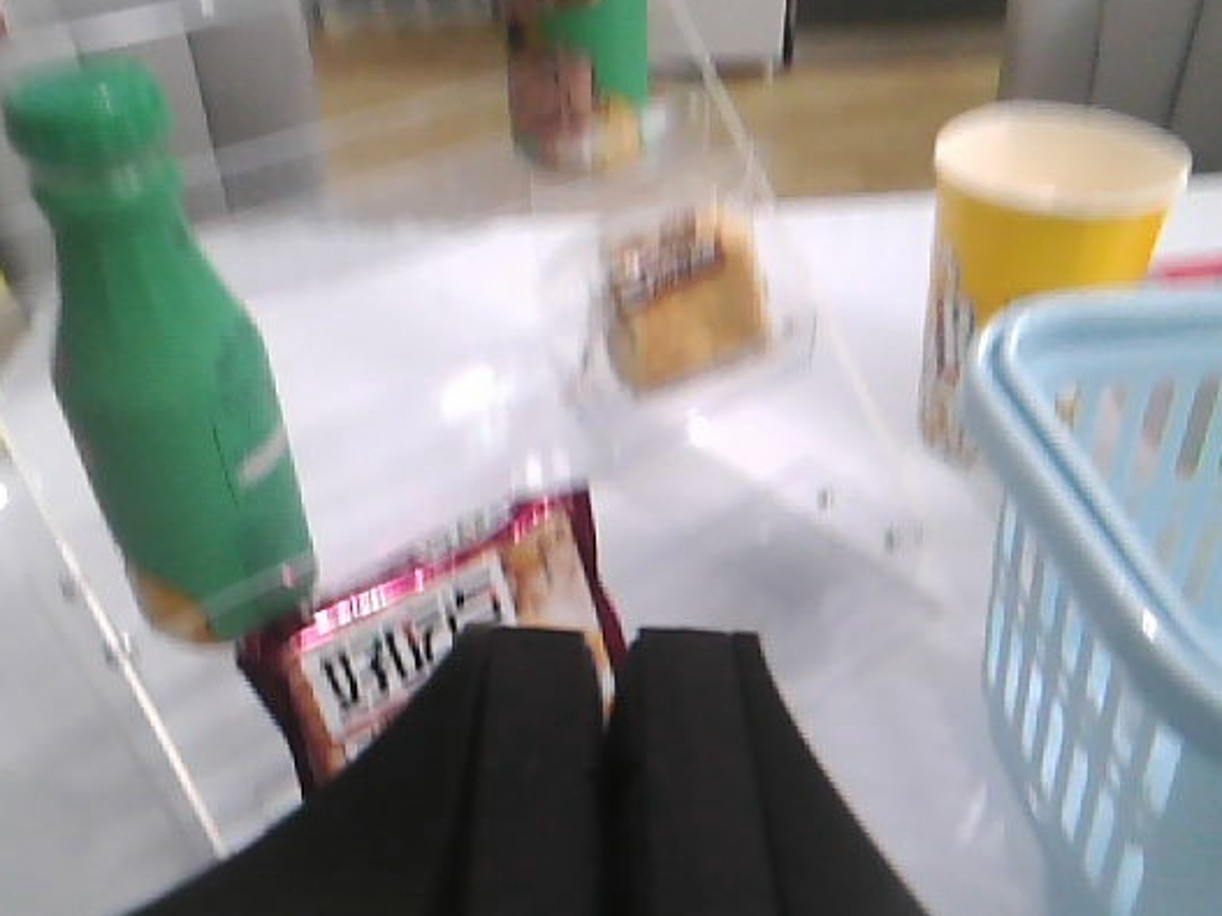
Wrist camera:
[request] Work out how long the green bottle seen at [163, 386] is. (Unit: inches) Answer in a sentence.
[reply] At its longest, the green bottle seen at [163, 386] measures roughly 7.5 inches.
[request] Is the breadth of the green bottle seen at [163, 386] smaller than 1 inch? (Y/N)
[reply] N.
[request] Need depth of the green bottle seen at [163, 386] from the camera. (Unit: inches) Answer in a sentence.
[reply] The scene depth at the green bottle seen at [163, 386] is 13.7 inches.
